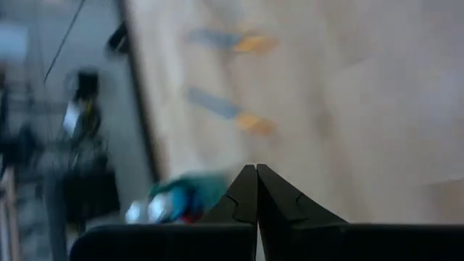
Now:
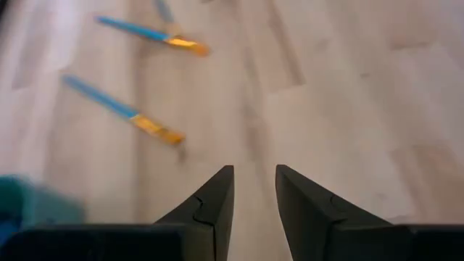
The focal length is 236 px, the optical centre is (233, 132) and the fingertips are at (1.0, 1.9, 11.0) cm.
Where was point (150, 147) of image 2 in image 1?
[251, 136]
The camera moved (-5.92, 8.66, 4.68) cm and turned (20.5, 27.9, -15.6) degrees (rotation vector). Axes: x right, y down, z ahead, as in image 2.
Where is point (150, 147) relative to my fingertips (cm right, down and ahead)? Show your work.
Match in image 1: (251, 136)
Lens distortion: small
Without the rotation = (251, 136) rotated by (-20.5, -27.9, 15.6) degrees = (111, 218)
Shift in y = 218 - 147 = 71 px
Pixels from centre = 218 - 132 = 86 px
Depth = (focal length * move down - pixels from centre * move ahead) / shift = (236 * 8.66 - 86 * 4.68) / 71 = (2043.76 - 402.48) / 71 = 1641.28 / 71 = 23.1 cm
Right of the camera = (x - centre x) * depth / focal length = (150 - 233) * 23.1 / 236 = -8.1 cm
Down from the camera = (y - centre y) * depth / focal length = (147 - 132) * 23.1 / 236 = 1.5 cm
From the fingertips = (right, down, depth) - fingertips = (-8.1, 1.5, 23.1) - (1.0, 1.9, 11.0) = (-9.1, -0.4, 12.1) cm
Would closing now pinch that exact spot? no
